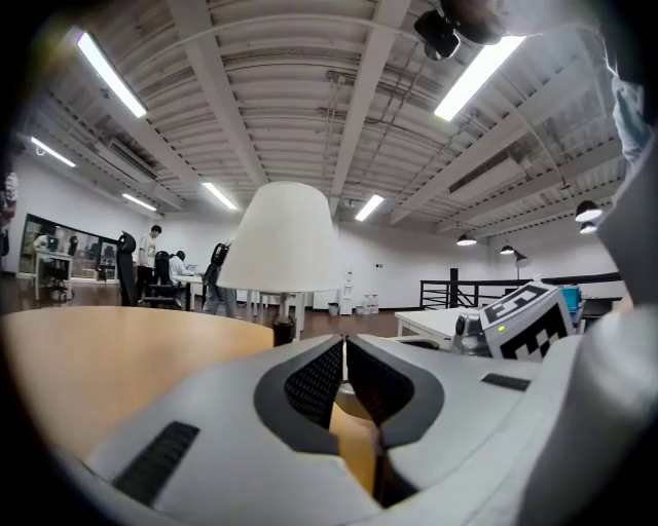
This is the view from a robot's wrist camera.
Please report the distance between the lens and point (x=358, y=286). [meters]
4.022 m
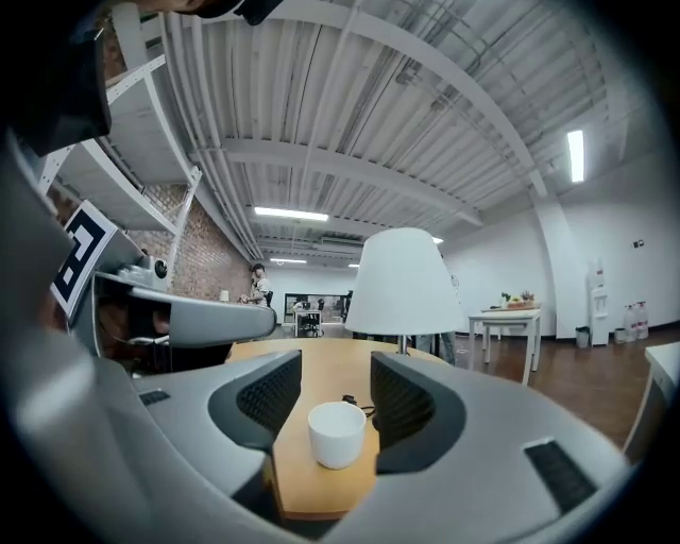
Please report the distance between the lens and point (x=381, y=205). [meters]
3.037 m
